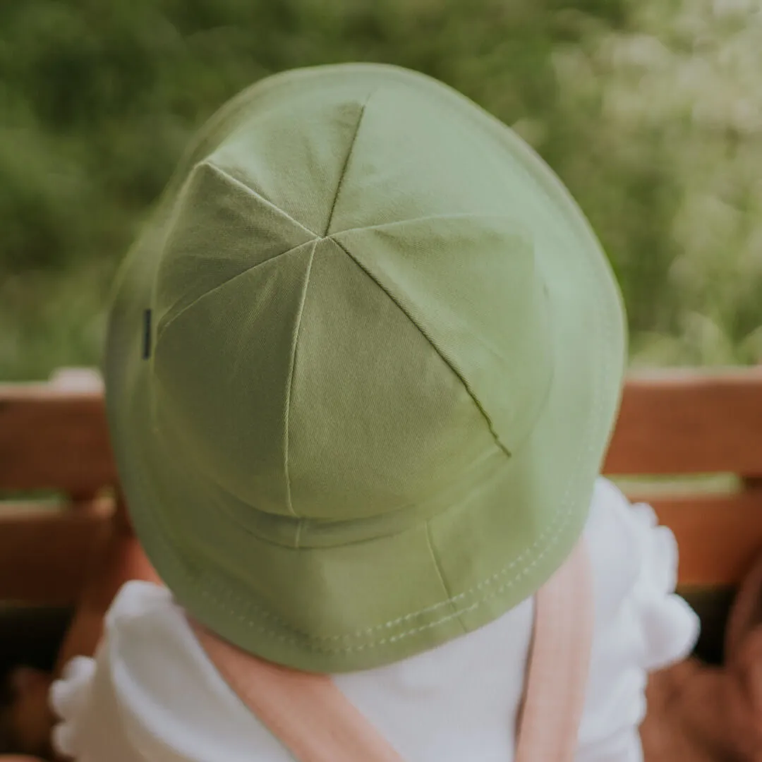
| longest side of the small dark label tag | 2.3 cm |
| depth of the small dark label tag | 63.3 cm |
